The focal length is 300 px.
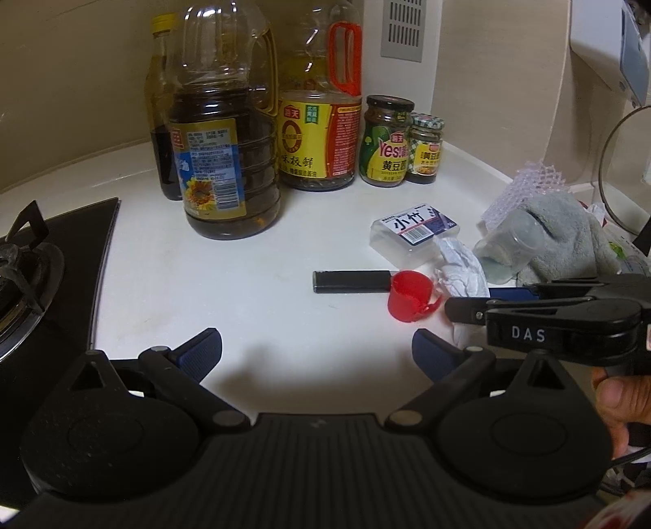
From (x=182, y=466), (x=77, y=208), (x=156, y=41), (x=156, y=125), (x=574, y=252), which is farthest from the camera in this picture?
(x=77, y=208)

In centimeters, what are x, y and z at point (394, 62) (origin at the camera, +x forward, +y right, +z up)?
(37.2, 11.7, 29.4)

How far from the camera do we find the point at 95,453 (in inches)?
1.56

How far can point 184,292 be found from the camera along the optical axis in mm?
250

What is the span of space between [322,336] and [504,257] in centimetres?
18.3

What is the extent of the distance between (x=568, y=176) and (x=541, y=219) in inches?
7.49

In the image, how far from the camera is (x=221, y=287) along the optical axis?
258mm

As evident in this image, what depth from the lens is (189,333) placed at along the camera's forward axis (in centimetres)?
21.8

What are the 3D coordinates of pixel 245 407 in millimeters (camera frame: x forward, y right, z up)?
(175, -46, -96)

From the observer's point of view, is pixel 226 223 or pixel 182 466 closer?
pixel 182 466

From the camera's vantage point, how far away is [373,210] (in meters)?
0.367

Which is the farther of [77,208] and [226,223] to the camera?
[77,208]

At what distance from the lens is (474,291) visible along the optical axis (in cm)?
20.2

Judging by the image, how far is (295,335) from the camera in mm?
222

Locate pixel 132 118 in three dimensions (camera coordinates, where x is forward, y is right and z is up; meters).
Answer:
(0.391, -0.304, 0.232)

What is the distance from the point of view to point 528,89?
0.871ft

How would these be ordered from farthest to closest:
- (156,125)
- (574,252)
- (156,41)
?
(156,125) → (156,41) → (574,252)

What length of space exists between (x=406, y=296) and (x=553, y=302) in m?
0.117

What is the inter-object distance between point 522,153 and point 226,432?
1.391 ft

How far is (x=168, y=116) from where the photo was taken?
23.9 centimetres

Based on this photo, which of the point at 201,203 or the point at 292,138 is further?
the point at 292,138

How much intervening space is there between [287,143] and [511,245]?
280 millimetres
